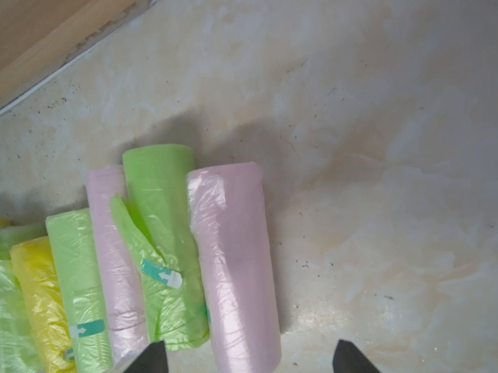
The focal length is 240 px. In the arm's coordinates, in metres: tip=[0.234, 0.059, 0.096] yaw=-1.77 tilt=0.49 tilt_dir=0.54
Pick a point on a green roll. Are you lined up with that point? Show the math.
Green roll: at (150, 218)
Where the gripper would land: (293, 273)
Gap right in the image ≈ -0.088 m
Gap up in the image ≈ 0.040 m
Image right, in the arm's axes = (cos(yaw), sin(yaw)) = (cos(-1.77), sin(-1.77)) = (-0.198, -0.980)
Image up, in the arm's axes = (-sin(yaw), cos(yaw)) = (0.980, -0.198)
Move = gap right * image right + gap up * image up = -0.088 * (-0.198, -0.980) + 0.040 * (0.980, -0.198) = (0.057, 0.078) m
Target = tip + move = (0.234, 0.059) + (0.057, 0.078) = (0.291, 0.137) m
Distance to move = sqrt(0.057^2 + 0.078^2) = 0.097 m
Lined up (within 0.02 m)? 0.097 >= 0.02, so no
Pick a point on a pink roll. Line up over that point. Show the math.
Pink roll: at (229, 232)
Where the gripper would land: (293, 273)
Gap right in the image ≈ -0.031 m
Gap up in the image ≈ 0.034 m
Image right, in the arm's axes = (cos(yaw), sin(yaw)) = (cos(-1.77), sin(-1.77)) = (-0.198, -0.980)
Image up, in the arm's axes = (-sin(yaw), cos(yaw)) = (0.980, -0.198)
Move = gap right * image right + gap up * image up = -0.031 * (-0.198, -0.980) + 0.034 * (0.980, -0.198) = (0.039, 0.024) m
Target = tip + move = (0.234, 0.059) + (0.039, 0.024) = (0.273, 0.083) m
Distance to move = sqrt(0.039^2 + 0.024^2) = 0.046 m
Lined up already (within 0.02 m)? 0.046 >= 0.02, so no
